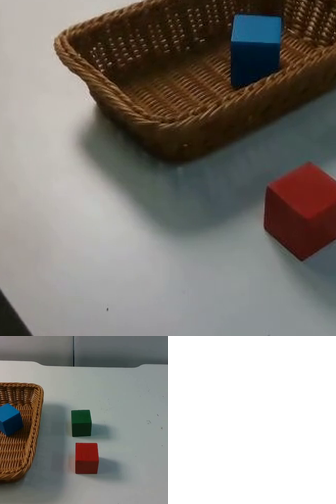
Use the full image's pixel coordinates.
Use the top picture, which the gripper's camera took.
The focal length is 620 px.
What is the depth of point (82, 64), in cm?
58.2
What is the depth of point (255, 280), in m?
0.495
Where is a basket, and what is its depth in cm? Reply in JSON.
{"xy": [156, 120], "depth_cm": 52.7}
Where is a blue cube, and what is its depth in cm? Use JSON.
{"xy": [256, 47], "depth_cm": 61.8}
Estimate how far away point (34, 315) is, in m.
0.467
